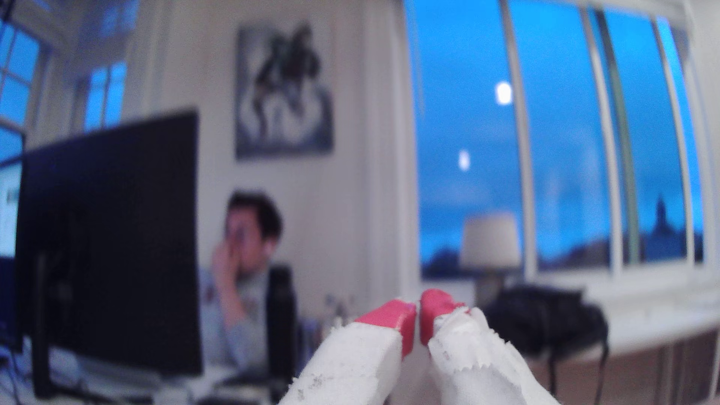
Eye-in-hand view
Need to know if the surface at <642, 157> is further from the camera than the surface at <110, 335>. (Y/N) Y
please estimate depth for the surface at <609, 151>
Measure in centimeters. 83.6 cm, roughly.
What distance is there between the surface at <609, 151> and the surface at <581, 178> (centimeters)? Around 9.3 cm.
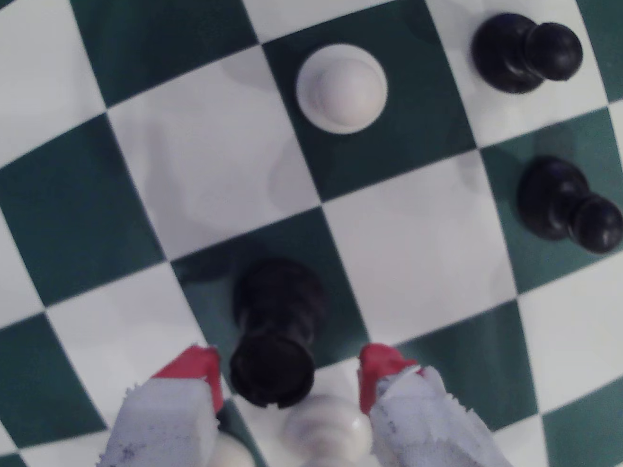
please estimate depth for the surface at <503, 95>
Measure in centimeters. 12.1 cm, roughly.
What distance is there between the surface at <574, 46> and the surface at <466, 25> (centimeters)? Around 3.2 cm.
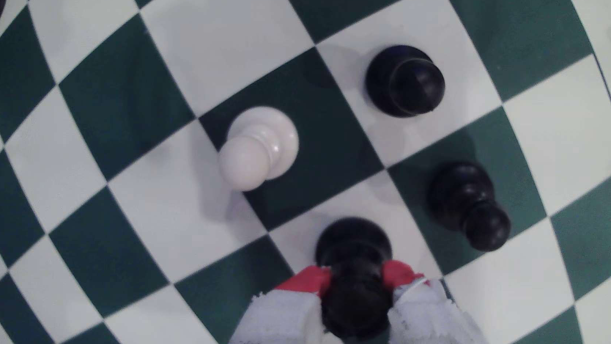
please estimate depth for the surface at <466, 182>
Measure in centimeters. 10.9 cm, roughly.
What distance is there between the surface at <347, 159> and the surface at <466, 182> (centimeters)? Around 3.2 cm.
